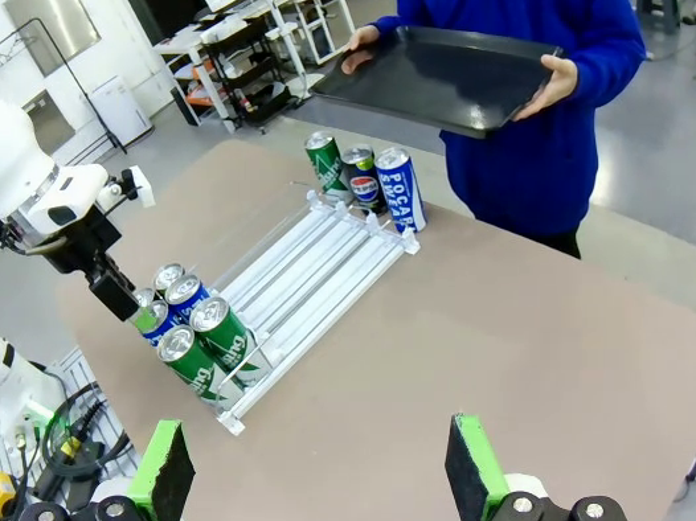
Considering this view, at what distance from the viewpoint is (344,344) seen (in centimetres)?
63.5

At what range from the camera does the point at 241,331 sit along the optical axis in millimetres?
568

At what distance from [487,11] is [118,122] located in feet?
12.28

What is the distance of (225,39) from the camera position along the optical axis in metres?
2.79

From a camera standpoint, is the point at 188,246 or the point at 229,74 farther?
the point at 229,74

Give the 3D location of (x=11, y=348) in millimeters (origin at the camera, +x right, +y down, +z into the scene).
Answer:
(-697, 178, 815)

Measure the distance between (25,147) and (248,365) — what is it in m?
0.37

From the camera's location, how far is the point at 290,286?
737 mm

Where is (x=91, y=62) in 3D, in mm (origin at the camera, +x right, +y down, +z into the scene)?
(-2271, -1797, 3637)

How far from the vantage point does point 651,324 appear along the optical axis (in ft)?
1.66

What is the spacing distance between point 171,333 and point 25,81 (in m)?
4.09

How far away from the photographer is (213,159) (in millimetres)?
1149

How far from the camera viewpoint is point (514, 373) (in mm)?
530

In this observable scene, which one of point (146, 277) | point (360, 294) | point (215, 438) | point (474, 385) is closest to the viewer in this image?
point (474, 385)

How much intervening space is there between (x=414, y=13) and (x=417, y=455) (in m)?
0.72

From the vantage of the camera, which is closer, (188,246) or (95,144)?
(188,246)

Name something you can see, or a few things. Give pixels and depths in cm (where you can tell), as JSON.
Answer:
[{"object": "person", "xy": [540, 15], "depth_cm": 62.0}, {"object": "table", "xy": [527, 359], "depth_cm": 53.6}, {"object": "black tray", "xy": [434, 73]}]

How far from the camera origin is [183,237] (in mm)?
943
